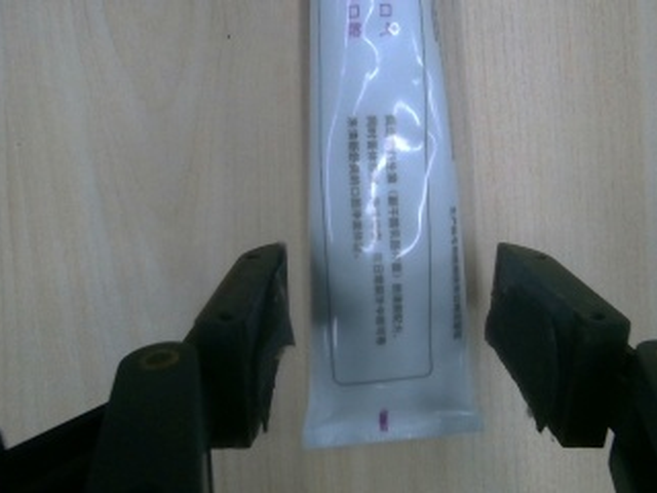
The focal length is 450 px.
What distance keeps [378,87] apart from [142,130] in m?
0.068

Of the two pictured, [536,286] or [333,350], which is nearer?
[536,286]

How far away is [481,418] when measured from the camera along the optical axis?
0.122m

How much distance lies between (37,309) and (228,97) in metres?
0.082

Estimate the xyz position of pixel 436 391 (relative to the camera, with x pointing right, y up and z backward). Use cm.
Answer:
(2.8, -3.7, -11.3)

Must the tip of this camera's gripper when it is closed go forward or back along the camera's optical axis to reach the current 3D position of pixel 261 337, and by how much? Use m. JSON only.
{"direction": "back", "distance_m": 0.040}

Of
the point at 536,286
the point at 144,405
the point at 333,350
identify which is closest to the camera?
the point at 144,405

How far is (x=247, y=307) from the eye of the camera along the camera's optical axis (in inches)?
2.67

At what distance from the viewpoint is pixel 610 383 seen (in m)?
0.062

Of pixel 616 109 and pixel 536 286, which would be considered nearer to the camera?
pixel 536 286

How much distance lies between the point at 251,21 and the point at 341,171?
53 mm

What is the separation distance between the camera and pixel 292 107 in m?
0.120

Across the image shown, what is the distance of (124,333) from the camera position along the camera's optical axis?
0.130m

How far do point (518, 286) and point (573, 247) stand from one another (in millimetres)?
48

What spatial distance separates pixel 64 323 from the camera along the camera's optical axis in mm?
131

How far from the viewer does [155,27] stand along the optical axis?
4.78 inches

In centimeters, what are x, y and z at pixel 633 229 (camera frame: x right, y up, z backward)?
(8.1, 0.5, -11.4)

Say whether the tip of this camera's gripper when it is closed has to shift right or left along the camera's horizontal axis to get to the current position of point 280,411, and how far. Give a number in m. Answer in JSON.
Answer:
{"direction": "left", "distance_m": 0.028}

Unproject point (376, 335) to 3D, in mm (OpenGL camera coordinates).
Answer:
(12, -22, -108)

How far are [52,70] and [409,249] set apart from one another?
0.355 feet

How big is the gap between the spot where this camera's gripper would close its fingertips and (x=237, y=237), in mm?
42

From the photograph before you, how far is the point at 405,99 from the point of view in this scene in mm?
96

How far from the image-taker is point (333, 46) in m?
0.093

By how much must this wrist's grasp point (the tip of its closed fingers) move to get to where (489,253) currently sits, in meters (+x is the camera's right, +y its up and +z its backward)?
(0.029, 0.005, -0.007)

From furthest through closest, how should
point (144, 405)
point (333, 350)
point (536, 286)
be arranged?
1. point (333, 350)
2. point (536, 286)
3. point (144, 405)

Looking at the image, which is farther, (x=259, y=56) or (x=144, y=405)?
(x=259, y=56)

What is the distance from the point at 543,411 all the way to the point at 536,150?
2.82 inches
